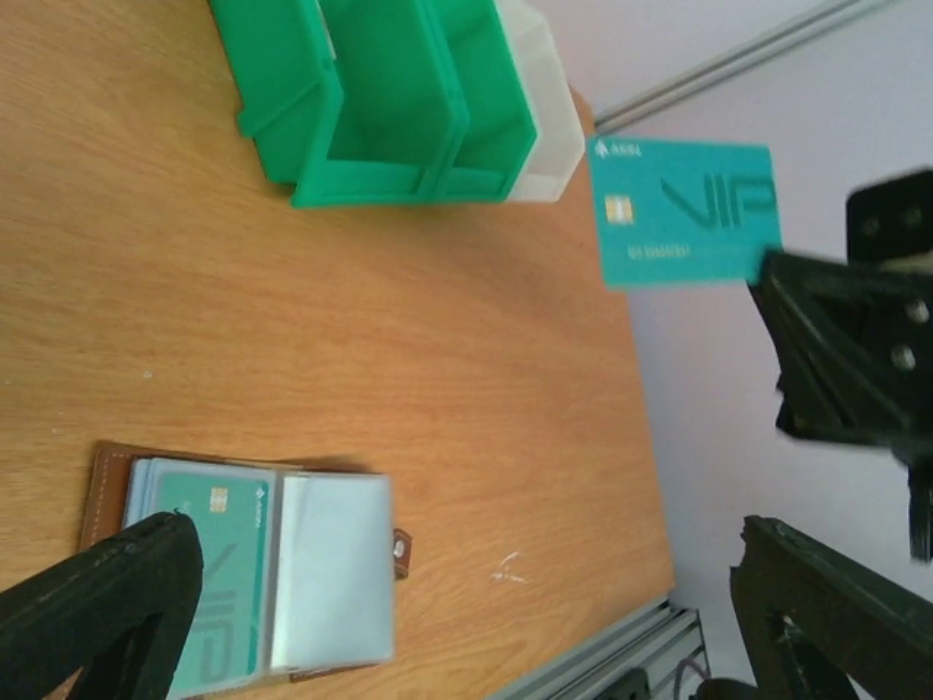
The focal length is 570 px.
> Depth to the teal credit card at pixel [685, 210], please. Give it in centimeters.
20.1 centimeters
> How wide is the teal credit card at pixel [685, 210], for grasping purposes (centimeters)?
5.0 centimeters
